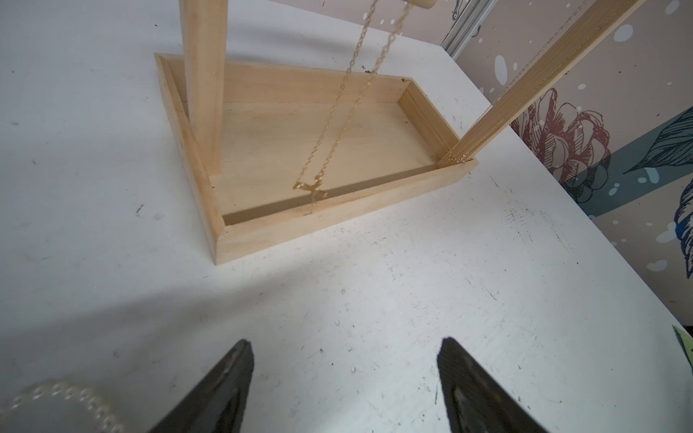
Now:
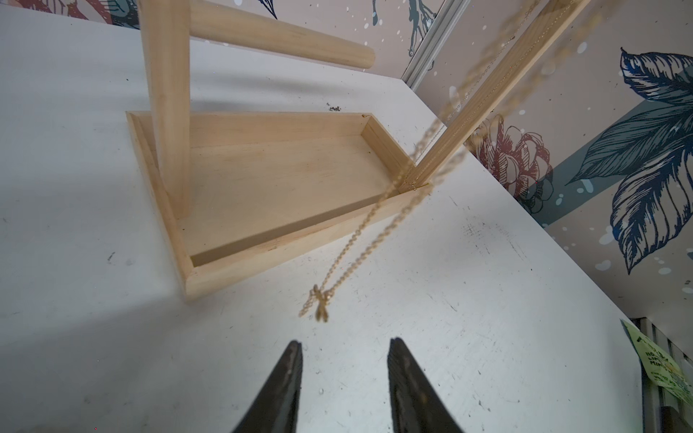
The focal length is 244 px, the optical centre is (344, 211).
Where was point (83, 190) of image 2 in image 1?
[112, 138]
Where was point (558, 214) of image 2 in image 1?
[610, 205]
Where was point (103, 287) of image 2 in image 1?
[132, 240]
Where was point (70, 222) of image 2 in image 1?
[99, 169]
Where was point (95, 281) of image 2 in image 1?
[123, 232]
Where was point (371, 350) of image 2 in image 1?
[405, 332]
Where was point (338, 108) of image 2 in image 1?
[374, 72]
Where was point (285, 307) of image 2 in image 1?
[316, 278]
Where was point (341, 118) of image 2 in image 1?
[380, 81]
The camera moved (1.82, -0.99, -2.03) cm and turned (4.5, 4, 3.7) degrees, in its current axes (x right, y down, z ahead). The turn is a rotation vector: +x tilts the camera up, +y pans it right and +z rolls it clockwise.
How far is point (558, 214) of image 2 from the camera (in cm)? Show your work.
Same point in image 1: (610, 205)
Lens distortion: small
Corrected for the turn = (610, 205) rotated by (-4.5, -4, -3.7) degrees = (575, 208)
Parallax in x = 575 - 558 = 17 px
Pixels from centre = 575 - 344 = 231 px
Depth = (focal length × move right - pixels from centre × move ahead) / parallax = (244 × 1.82 - 231 × (-2.03)) / 17 = (444.08 - (-468.93)) / 17 = 913.01 / 17 = 53.7 cm
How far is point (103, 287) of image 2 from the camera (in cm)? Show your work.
Same point in image 1: (132, 240)
Lens distortion: small
Corrected for the turn = (132, 240) rotated by (-4.5, -4, -3.7) degrees = (100, 278)
Parallax in y = 278 - 287 = -9 px, too small to triangulate
Depth by eye ≈ 15.6 cm
